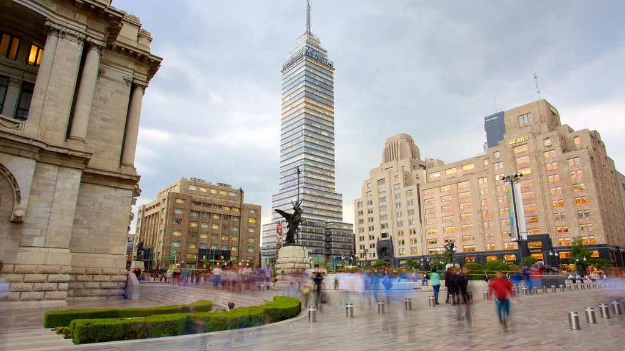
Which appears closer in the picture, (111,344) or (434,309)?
(111,344)

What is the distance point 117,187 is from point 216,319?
18.7 metres

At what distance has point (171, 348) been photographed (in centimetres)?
841

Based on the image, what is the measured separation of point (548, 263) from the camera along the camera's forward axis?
73000 mm

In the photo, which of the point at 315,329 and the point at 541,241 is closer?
the point at 315,329

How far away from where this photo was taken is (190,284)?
39.3 meters

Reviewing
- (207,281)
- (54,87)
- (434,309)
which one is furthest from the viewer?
(207,281)

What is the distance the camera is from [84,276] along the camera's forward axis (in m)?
22.2

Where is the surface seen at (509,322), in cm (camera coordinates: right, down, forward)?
(720, 537, 1244)

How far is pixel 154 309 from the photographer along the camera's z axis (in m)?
13.0

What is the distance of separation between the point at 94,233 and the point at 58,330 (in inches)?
594

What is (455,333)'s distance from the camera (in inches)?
402

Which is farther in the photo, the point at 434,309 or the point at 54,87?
the point at 54,87

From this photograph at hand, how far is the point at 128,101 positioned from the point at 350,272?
30.3m

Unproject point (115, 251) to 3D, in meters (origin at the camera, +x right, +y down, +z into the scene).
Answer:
(-13.87, 5.36, 23.97)

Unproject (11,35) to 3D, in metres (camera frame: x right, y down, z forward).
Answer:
(-20.87, -9.75, 23.56)

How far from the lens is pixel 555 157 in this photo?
259 ft

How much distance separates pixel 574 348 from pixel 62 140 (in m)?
25.4

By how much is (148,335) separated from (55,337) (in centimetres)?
276

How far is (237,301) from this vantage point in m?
20.3

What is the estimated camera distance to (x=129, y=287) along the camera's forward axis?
2373 centimetres

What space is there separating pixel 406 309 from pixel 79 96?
930 inches

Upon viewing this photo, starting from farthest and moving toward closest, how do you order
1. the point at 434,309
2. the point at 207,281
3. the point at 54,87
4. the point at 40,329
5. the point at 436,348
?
the point at 207,281
the point at 54,87
the point at 434,309
the point at 40,329
the point at 436,348
